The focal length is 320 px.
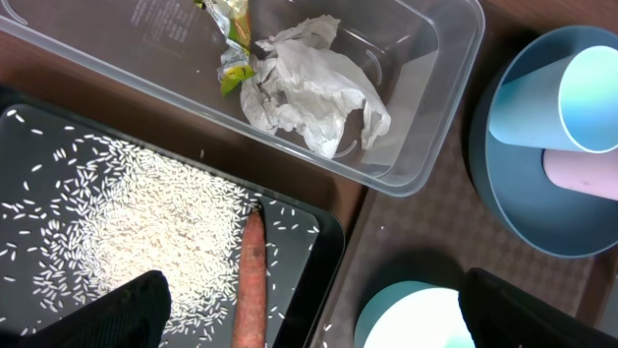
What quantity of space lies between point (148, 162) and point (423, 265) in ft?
0.84

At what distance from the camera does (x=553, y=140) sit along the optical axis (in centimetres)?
24.5

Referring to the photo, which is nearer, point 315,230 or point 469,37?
point 469,37

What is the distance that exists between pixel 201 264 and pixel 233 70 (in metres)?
0.15

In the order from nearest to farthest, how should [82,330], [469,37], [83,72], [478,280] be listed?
[82,330] → [478,280] → [469,37] → [83,72]

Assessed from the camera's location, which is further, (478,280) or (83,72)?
(83,72)

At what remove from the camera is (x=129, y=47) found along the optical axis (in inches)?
9.36

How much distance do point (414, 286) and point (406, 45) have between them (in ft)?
0.66

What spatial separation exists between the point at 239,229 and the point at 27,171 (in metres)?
0.16

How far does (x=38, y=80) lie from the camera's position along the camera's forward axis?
22.9 centimetres

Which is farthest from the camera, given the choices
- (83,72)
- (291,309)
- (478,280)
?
(291,309)

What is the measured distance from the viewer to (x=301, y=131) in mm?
232

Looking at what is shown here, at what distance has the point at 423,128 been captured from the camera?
0.683 feet

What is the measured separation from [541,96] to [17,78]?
38.8 centimetres

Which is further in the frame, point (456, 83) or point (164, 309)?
point (456, 83)

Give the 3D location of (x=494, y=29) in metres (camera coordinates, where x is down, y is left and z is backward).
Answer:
(-0.140, -0.180, -0.305)

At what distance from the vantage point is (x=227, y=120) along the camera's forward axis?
0.17m

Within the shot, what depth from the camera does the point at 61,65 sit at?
0.759ft

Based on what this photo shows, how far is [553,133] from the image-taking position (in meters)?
0.24

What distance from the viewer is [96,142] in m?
0.24

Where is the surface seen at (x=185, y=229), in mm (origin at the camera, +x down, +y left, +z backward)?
(44, 97, -251)

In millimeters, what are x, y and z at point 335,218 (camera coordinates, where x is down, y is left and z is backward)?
(36, -21, -258)

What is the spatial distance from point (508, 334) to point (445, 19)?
0.20 meters
